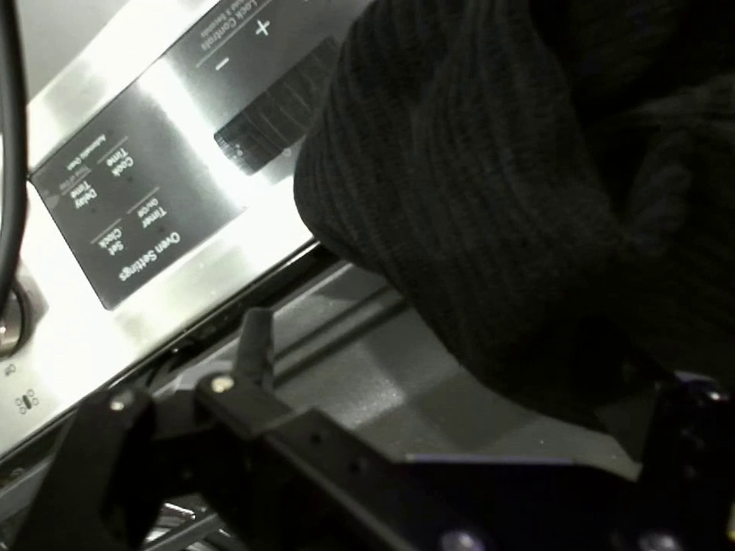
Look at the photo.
Query: Estimate depth: the spot at pixel (41,266). (in m) Roughly is fine.
Result: 0.27
Query: how far past the spot at pixel (102,497) is the spot at pixel (269,352), depth-wise
(in m) Roughly is fine.
Result: 0.05
Query: i need the depth for the spot at pixel (204,193)
(in m) Roughly is fine.
Result: 0.24
Query: Is the spot at pixel (218,399) less than 0.05m away from where the picture was taken? Answer yes or no.
Result: No.
Query: Need depth of the spot at pixel (563,224) from the camera. (in m) Roughly is fine.
Result: 0.11
